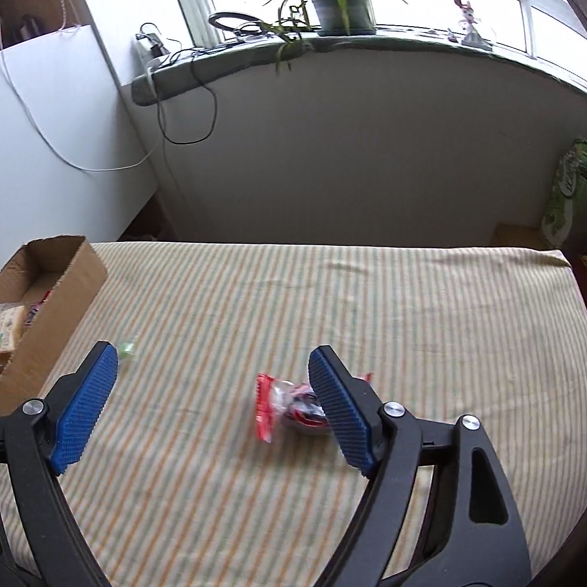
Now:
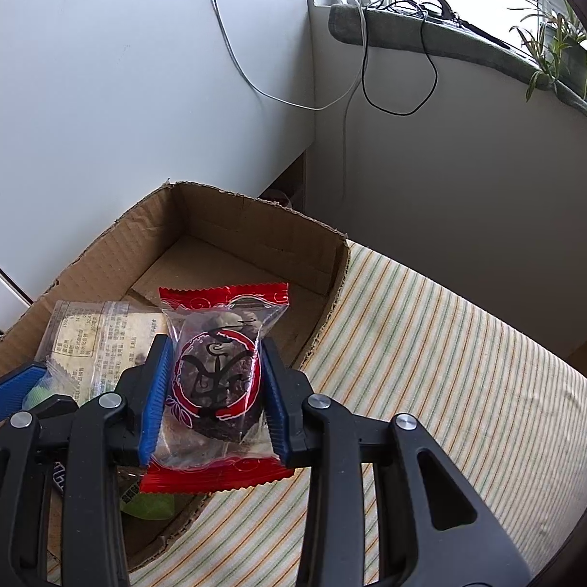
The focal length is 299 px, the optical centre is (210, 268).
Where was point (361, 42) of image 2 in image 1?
[155, 101]
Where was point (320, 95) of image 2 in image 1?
[147, 151]
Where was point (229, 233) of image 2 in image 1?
[56, 261]
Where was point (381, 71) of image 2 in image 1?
[180, 114]
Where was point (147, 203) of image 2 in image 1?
[15, 258]
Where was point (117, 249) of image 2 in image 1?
[4, 285]
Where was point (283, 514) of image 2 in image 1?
hidden
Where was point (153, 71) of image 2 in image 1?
[8, 185]
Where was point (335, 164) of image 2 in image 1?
[178, 198]
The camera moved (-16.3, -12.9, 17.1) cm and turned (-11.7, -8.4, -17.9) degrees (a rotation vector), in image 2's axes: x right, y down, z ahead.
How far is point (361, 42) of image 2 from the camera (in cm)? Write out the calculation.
In image 1: (155, 101)
Lens distortion: too large to triangulate
Depth by eye ≈ 36.3 cm
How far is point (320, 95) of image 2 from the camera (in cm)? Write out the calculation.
In image 1: (147, 151)
Lens distortion: too large to triangulate
Depth by eye ≈ 50.6 cm
